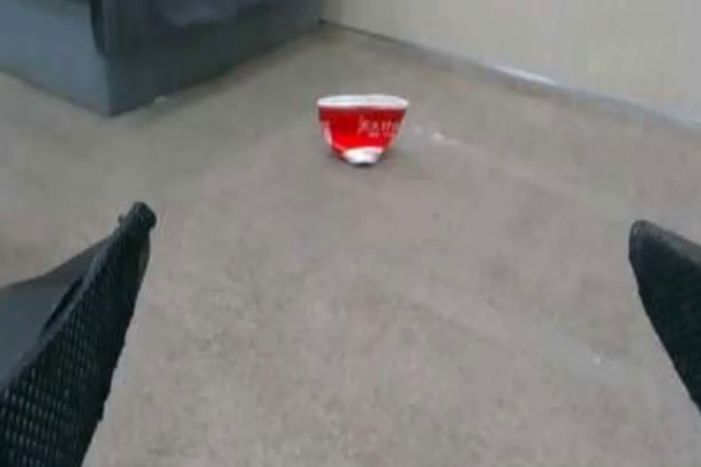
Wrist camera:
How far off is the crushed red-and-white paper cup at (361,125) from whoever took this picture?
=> Approximately 97.6cm.
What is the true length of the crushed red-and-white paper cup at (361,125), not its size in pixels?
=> It's about 13.1cm long.
